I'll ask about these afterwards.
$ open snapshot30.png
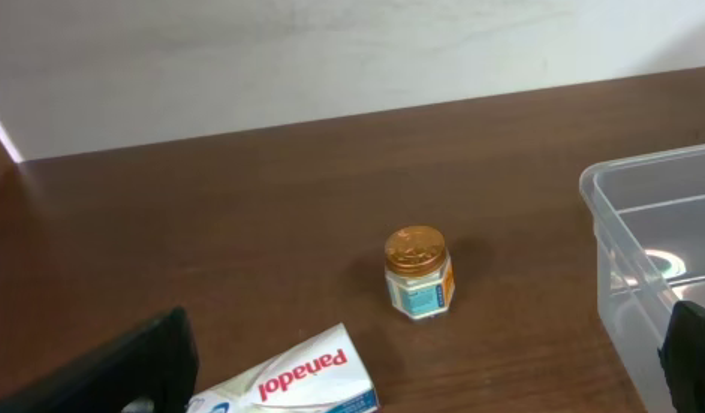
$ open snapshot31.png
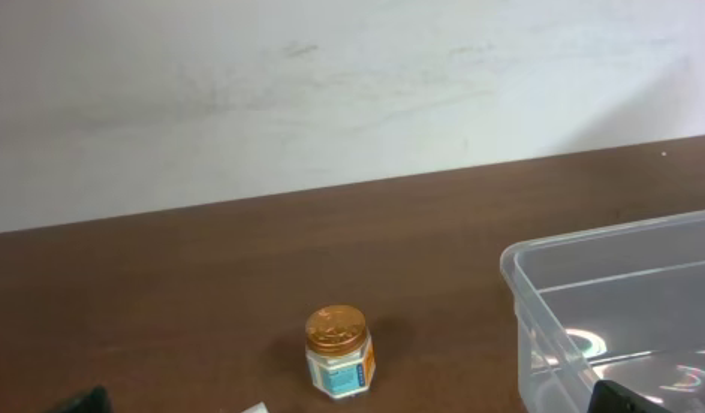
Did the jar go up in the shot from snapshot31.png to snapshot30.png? yes
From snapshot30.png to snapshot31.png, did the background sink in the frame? yes
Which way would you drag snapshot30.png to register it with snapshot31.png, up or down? down
